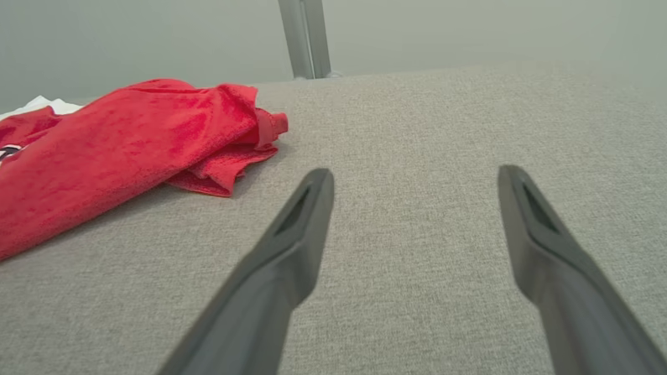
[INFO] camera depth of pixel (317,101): 17 inches
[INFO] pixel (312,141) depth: 14 inches
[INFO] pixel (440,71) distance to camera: 19 inches
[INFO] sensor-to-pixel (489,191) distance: 11 inches
